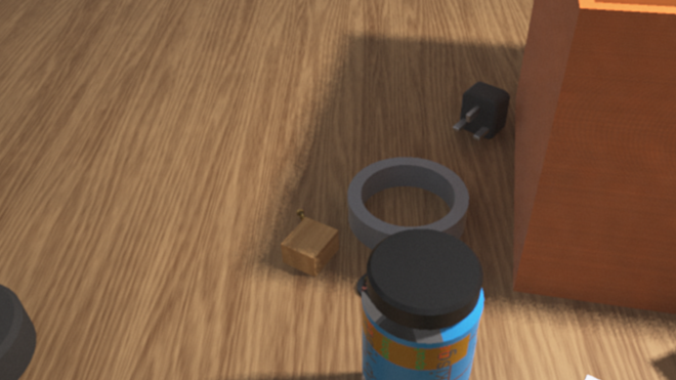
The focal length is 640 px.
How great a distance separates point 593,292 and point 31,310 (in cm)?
40.8

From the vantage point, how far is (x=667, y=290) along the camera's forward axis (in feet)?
1.434

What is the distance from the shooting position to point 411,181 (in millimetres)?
557

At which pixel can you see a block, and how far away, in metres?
(310,246), 0.481 metres

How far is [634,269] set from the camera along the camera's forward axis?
431 millimetres

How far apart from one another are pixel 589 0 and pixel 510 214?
23.2cm

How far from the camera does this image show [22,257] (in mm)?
508

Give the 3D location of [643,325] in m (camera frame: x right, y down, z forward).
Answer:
(0.211, 0.093, 0.444)

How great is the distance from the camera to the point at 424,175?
0.548 metres

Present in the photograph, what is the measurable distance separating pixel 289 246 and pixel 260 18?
0.430 metres

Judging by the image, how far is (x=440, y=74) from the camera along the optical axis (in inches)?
27.62

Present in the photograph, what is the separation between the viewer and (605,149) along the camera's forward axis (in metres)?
0.375

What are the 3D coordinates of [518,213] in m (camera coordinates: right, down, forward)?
(0.140, 0.018, 0.495)

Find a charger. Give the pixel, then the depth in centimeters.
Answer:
[483,111], 59.2 centimeters

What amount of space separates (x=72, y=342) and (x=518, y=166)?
37.5cm

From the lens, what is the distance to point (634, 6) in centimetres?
32.4
